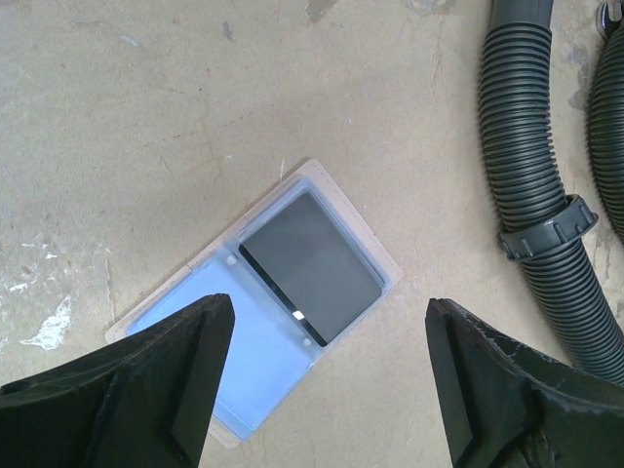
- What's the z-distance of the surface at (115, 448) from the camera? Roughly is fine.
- 8 centimetres
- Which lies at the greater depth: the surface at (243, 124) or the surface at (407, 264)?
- the surface at (407, 264)
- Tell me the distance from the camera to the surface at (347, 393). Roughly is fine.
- 29 centimetres
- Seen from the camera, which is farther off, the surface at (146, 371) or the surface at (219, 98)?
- the surface at (219, 98)
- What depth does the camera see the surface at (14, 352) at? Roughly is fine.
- 23 centimetres
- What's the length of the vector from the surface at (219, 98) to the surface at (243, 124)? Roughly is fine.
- 2 centimetres
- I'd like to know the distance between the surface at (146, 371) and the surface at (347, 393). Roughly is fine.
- 23 centimetres
